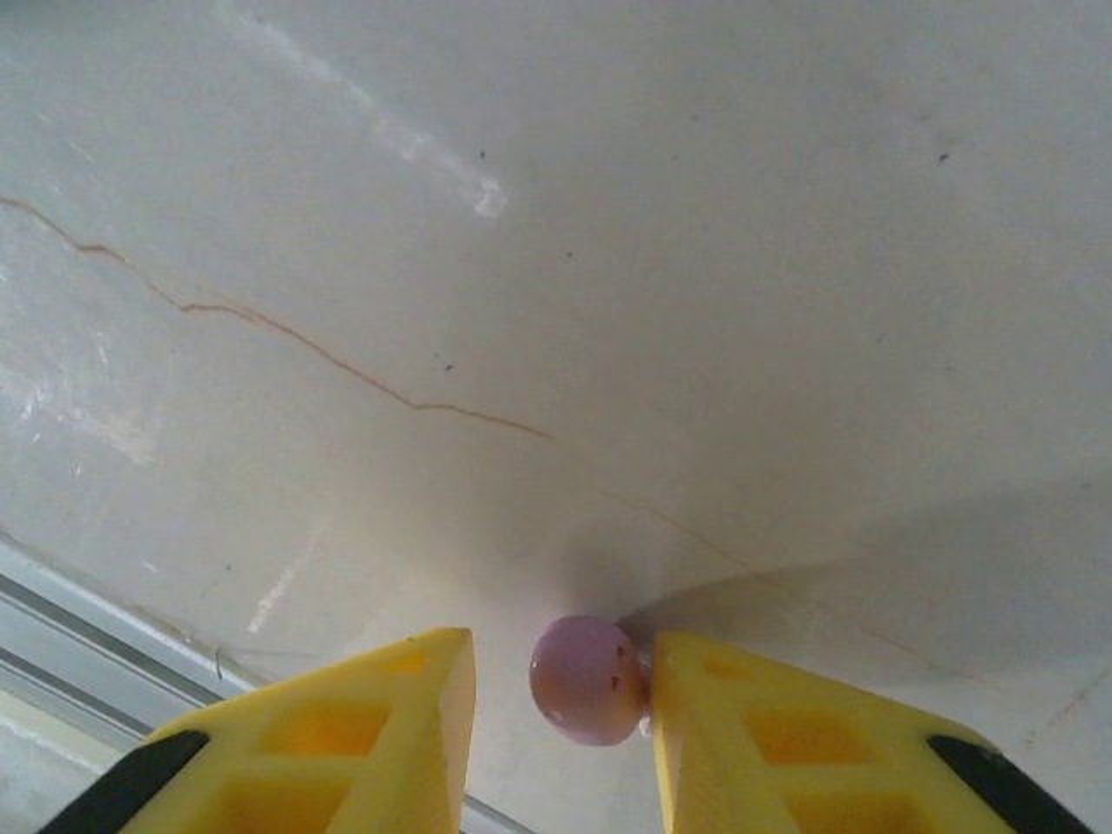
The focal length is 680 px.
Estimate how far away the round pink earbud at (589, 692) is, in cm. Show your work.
Real size ≈ 1.7 cm
Edge pixels: (589, 615), (589, 744)
Size in the image = 744 - 615 = 129 px
Depth = focal length * real size / size in the image = 680 * 1.7 / 129 = 9.0 cm
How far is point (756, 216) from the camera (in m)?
0.06
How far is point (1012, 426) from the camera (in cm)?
6.9
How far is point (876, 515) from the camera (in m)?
0.08
